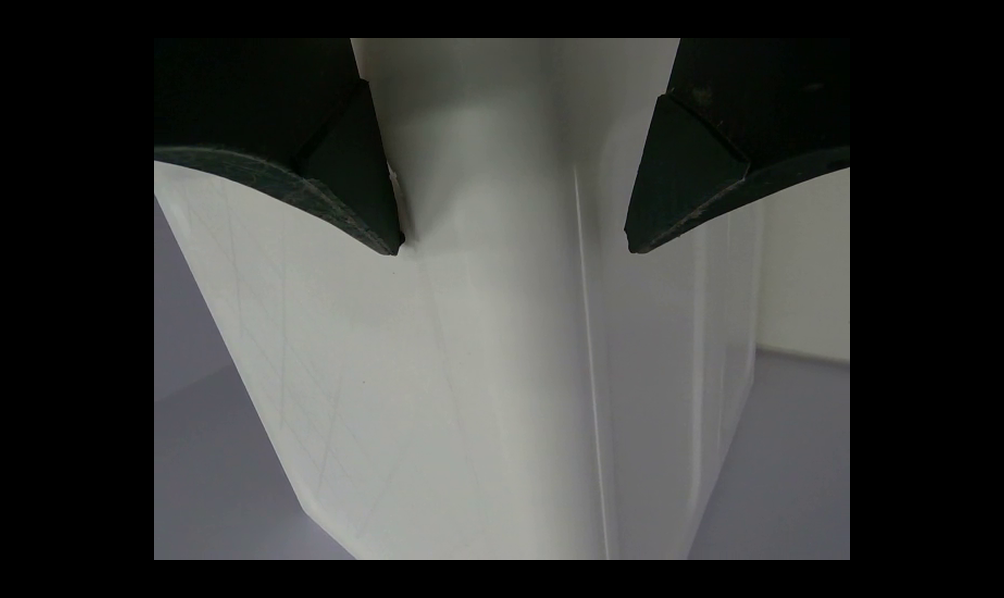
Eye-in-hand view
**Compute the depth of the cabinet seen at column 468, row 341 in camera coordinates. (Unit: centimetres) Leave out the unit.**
15.6

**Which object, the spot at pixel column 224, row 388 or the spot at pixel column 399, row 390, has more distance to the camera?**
spot at pixel column 224, row 388

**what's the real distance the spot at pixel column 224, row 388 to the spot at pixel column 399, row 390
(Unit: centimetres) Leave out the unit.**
60.0

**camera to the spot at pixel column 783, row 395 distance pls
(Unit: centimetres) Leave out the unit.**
46.7

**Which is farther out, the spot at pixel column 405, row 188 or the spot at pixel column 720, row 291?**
spot at pixel column 720, row 291

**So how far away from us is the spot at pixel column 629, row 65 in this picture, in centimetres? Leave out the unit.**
15.1

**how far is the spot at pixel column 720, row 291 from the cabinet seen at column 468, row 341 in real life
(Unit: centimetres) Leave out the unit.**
22.9

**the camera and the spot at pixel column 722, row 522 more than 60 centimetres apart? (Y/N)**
N

